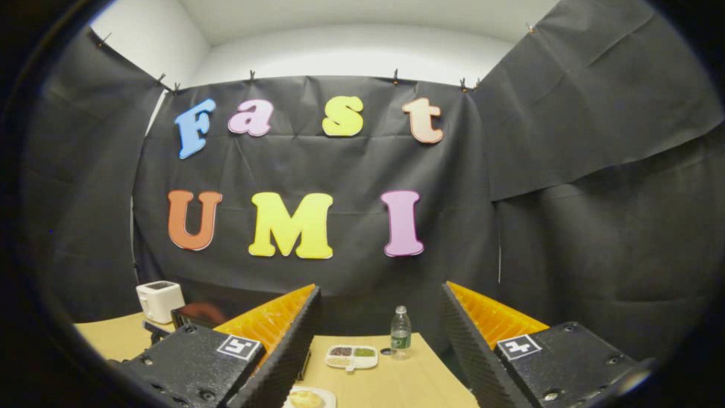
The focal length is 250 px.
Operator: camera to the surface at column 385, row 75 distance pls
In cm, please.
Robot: The surface at column 385, row 75 sits about 122.1 centimeters away.
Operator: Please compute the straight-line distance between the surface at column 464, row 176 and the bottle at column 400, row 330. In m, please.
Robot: It's about 0.802 meters.
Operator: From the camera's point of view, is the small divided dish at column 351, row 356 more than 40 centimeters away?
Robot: Yes.
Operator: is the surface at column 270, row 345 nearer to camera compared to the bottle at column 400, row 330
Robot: Yes.
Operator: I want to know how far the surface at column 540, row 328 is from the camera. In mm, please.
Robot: Depth: 74 millimeters.
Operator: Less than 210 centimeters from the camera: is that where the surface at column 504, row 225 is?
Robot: Yes.
